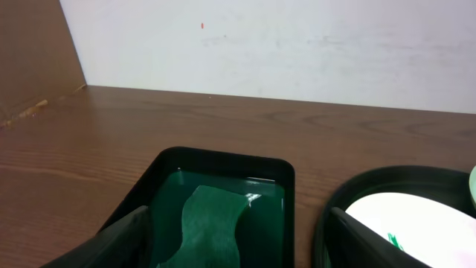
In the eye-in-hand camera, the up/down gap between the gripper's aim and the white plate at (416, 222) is 14.5 cm down.
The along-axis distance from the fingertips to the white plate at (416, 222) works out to 13.6 cm.
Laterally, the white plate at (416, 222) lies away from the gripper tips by 20.9 cm to the right.
